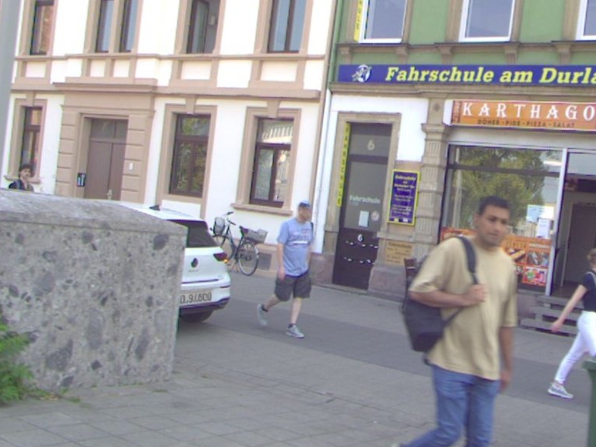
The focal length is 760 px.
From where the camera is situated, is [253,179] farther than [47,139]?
No

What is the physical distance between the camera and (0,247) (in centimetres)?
543

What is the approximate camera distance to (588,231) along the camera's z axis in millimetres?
19484

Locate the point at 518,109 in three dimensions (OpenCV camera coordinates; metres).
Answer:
(3.95, -1.98, 13.27)

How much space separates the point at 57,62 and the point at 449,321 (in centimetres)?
1995

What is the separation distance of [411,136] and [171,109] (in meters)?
6.75

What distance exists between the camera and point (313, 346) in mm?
9393

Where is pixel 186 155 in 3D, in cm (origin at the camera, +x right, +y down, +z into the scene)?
(-258, -156, 1896)

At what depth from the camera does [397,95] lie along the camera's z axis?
1507 centimetres

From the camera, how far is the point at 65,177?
69.2 feet

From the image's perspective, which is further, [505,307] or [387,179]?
[387,179]

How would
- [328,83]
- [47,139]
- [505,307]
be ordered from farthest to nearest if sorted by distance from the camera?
[47,139] > [328,83] > [505,307]

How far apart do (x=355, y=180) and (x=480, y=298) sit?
1252cm

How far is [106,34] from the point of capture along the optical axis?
2133 cm

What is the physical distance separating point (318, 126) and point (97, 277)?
10.5 m

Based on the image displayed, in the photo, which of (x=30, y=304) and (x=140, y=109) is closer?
(x=30, y=304)

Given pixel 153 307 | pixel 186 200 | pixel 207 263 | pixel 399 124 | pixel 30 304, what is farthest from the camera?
pixel 186 200

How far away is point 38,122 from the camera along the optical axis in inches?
952

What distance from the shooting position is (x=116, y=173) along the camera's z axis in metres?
20.5

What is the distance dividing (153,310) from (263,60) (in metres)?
11.6

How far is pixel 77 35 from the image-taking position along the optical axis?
21.2m

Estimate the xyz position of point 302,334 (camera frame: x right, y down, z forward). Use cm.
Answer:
(8, 143, 1022)

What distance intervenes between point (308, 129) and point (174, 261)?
10.2 meters
